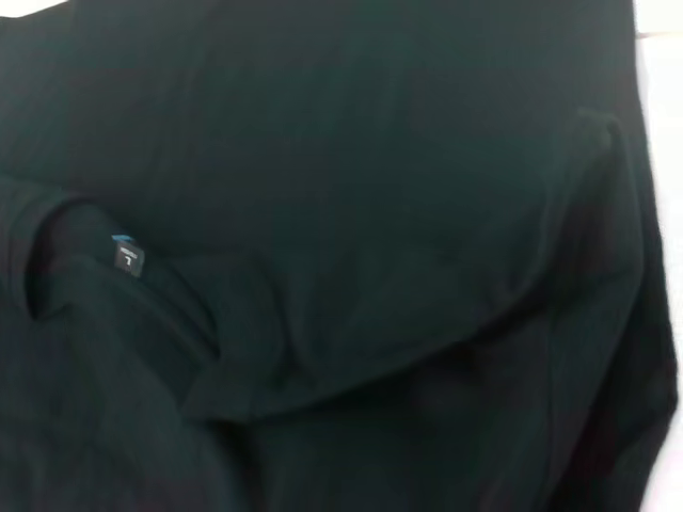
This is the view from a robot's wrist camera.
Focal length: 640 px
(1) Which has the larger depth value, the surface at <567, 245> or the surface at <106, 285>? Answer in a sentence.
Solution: Of the surface at <567, 245> and the surface at <106, 285>, the more distant from the viewpoint is the surface at <106, 285>.
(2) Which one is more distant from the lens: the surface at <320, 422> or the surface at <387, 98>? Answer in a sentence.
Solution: Out of the surface at <320, 422> and the surface at <387, 98>, the one further from the camera is the surface at <387, 98>.
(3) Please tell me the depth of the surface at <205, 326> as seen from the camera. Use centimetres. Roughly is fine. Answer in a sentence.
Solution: The surface at <205, 326> lies at roughly 32cm from the camera.
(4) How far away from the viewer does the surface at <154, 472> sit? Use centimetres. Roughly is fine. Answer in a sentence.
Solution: Relative to the camera, the surface at <154, 472> sits at a depth of 28cm.
